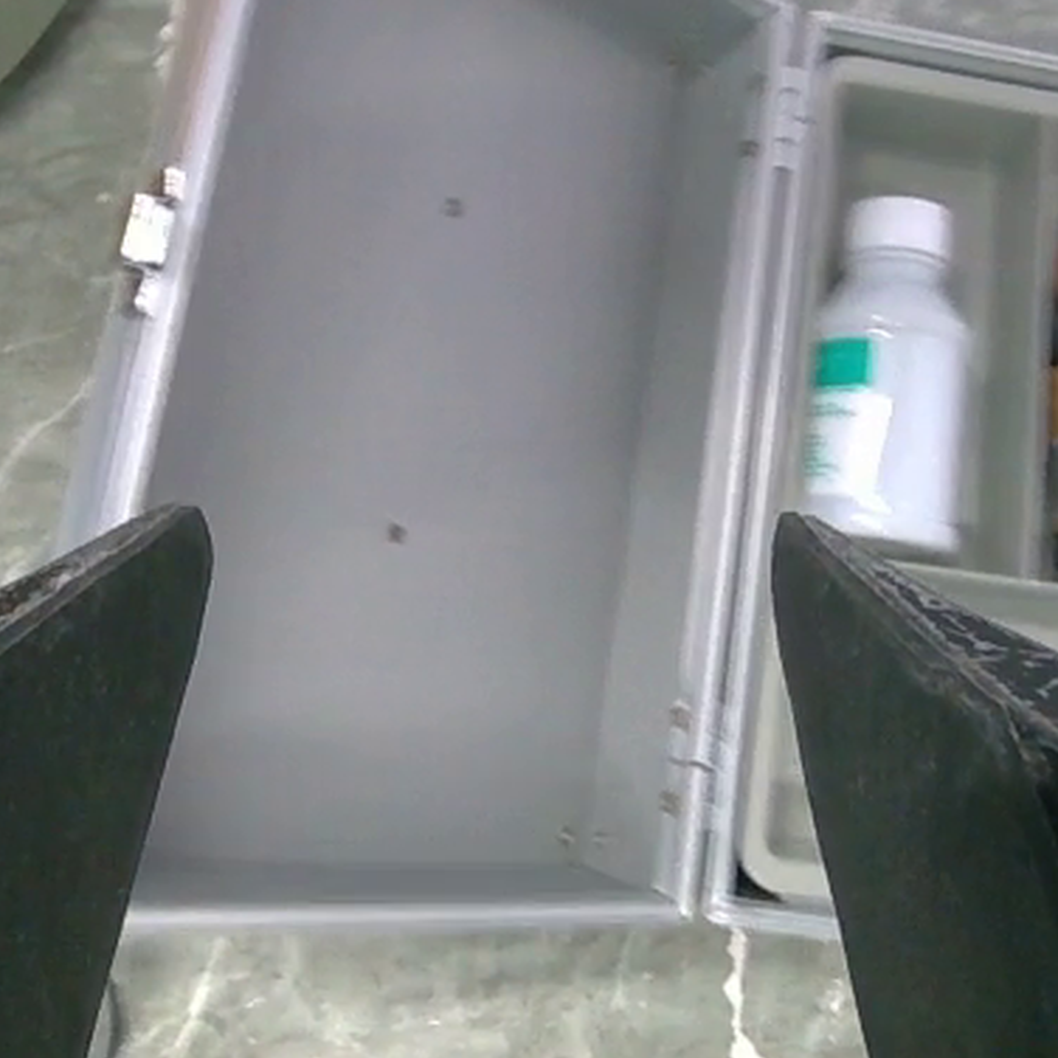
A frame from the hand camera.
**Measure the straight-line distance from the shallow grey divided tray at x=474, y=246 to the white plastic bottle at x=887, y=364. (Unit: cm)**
about 11.6 centimetres

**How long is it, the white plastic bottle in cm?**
about 9.9 centimetres

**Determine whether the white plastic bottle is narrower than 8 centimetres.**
yes

